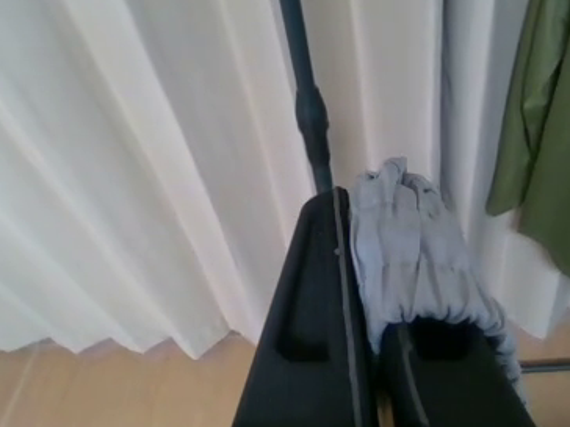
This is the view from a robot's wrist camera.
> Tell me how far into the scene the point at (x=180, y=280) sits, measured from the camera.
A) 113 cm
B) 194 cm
A)
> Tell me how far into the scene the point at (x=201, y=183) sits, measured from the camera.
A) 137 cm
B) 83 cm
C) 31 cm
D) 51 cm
B)
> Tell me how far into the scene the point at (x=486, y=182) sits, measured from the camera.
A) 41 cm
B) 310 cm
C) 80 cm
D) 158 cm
C)
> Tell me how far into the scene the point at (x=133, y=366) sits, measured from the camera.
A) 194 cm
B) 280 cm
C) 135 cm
C)
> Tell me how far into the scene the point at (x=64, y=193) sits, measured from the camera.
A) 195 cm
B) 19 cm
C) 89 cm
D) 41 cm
C)
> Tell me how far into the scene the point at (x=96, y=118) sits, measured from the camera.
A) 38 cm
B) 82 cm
B)
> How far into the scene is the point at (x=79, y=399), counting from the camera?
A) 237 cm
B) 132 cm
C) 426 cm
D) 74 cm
B)
